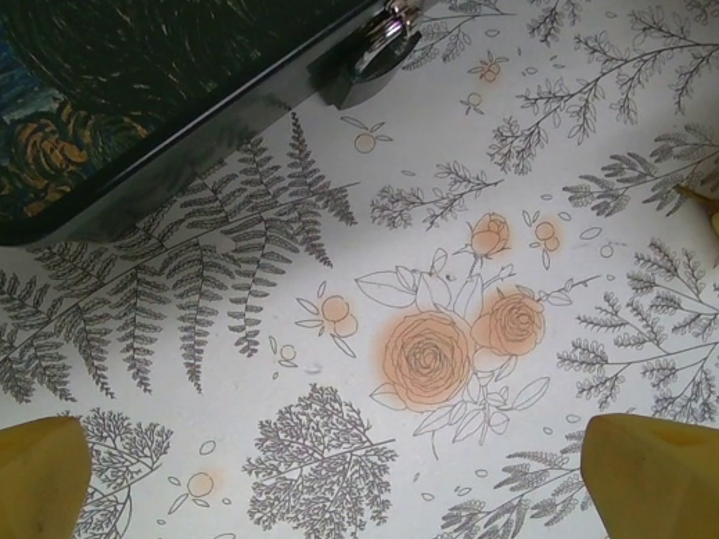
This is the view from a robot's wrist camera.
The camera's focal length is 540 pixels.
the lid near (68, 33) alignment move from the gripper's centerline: 0.061 m left and 0.061 m up
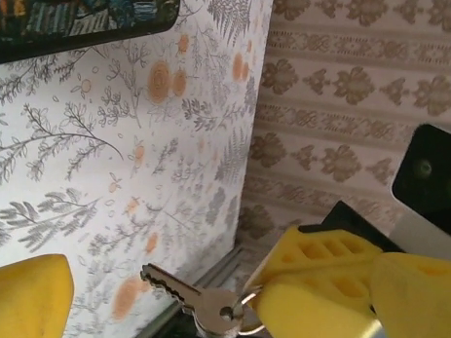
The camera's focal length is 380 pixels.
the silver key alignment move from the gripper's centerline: 0.005 m left and 0.038 m down
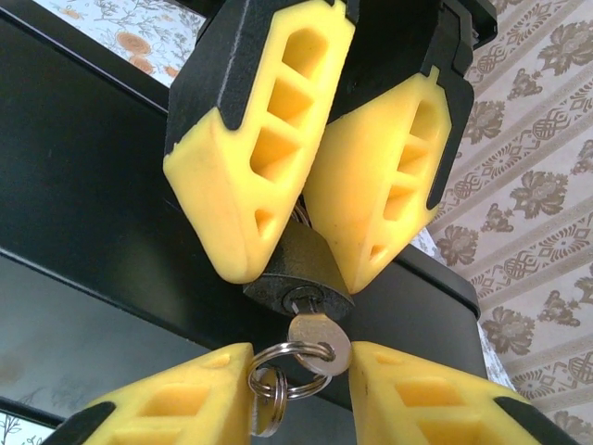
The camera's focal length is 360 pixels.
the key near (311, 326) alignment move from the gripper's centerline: 0.002 m right and 0.014 m up
